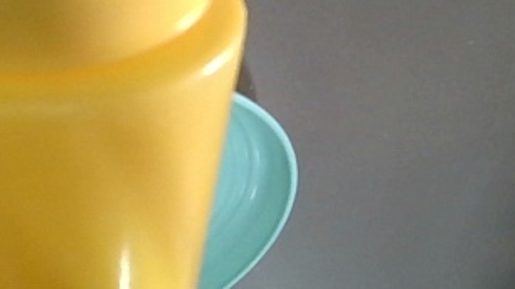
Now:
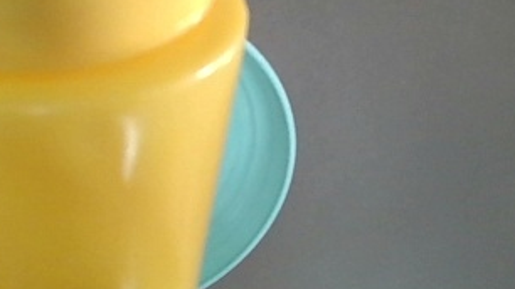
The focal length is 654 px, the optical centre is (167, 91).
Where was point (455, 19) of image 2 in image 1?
[444, 82]
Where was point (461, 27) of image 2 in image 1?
[447, 89]
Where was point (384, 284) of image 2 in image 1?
out of view
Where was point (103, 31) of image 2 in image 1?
moved
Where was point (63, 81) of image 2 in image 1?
moved
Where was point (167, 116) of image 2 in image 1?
moved
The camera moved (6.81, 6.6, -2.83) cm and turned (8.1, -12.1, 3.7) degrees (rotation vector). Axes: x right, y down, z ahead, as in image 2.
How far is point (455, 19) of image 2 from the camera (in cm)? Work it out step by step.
In image 1: (444, 82)
Lens distortion: small
Without the rotation = (444, 82) rotated by (-8.1, 12.1, -3.7) degrees = (630, 155)
Disparity in x = 630 - 455 = 175 px
Pixels from centre = 630 - 167 = 463 px
Depth = (focal length * move right - pixels from centre * move ahead) / disparity = (654 * 6.81 - 463 * (-2.83)) / 175 = (4453.74 - (-1310.29)) / 175 = 5764.03 / 175 = 32.9 cm
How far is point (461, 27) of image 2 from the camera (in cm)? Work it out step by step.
In image 1: (447, 89)
Lens distortion: small
Without the rotation = (447, 89) rotated by (-8.1, 12.1, -3.7) degrees = (635, 162)
Disparity in x = 635 - 461 = 174 px
Pixels from centre = 635 - 167 = 468 px
Depth = (focal length * move right - pixels from centre * move ahead) / disparity = (654 * 6.81 - 468 * (-2.83)) / 174 = (4453.74 - (-1324.44)) / 174 = 5778.18 / 174 = 33.2 cm
